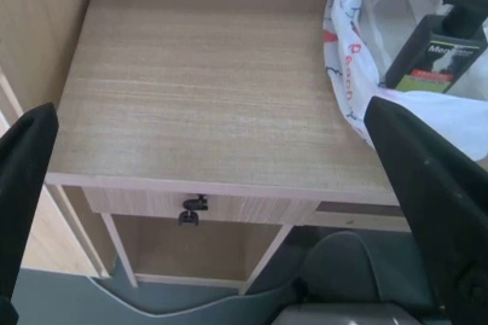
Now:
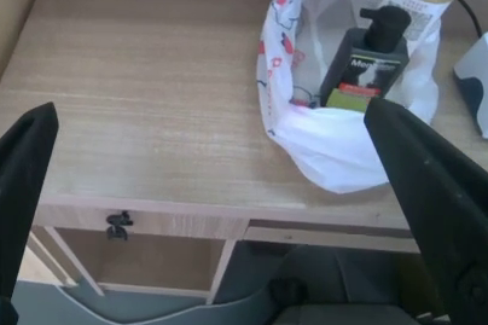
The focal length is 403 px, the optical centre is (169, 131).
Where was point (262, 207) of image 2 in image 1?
[342, 190]
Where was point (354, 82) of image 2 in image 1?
[428, 68]
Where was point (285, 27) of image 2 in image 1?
[349, 15]
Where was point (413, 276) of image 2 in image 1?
hidden
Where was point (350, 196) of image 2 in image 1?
hidden
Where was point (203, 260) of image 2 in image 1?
[238, 251]
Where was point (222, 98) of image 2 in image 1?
[290, 85]
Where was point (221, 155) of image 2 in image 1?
[296, 140]
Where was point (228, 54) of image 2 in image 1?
[291, 43]
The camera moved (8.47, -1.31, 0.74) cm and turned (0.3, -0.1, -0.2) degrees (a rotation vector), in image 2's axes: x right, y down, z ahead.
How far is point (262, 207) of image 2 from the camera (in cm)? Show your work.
In image 1: (342, 190)
Lens distortion: small
Without the rotation = (342, 190) rotated by (-0.3, 0.1, 0.2) degrees = (343, 193)
Parallax in x = 343 − 262 = 81 px
Pixels from centre = 343 − 169 = 174 px
Depth = (focal length × move right − pixels from centre × move ahead) ÷ parallax = (403 × 8.47 − 174 × 0.74) ÷ 81 = (3413.41 − 128.76) ÷ 81 = 3284.65 ÷ 81 = 40.6 cm
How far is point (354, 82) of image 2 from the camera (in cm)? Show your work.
In image 1: (428, 68)
Lens distortion: small
Without the rotation = (428, 68) rotated by (-0.3, 0.1, 0.2) degrees = (429, 71)
Parallax in x = 429 − 354 = 75 px
Pixels from centre = 429 − 169 = 260 px
Depth = (focal length × move right − pixels from centre × move ahead) ÷ parallax = (403 × 8.47 − 260 × 0.74) ÷ 75 = (3413.41 − 192.4) ÷ 75 = 3221.01 ÷ 75 = 42.9 cm
